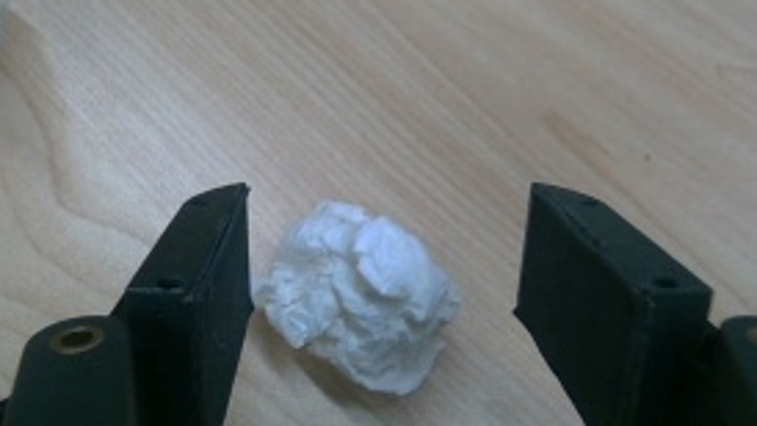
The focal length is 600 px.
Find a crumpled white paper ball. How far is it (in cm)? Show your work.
Position in the image: (360, 291)
Edges: (325, 359), (401, 227)
Span in the image = sqrt((401 - 325)^2 + (359 - 227)^2) = 152 px
Physical span: about 3.0 cm
Distance from the camera = focal length * physical span / span in the image = 600 * 3.0 / 152 = 11.8 cm
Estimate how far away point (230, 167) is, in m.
0.148
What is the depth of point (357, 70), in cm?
16.3
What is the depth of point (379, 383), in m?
0.118
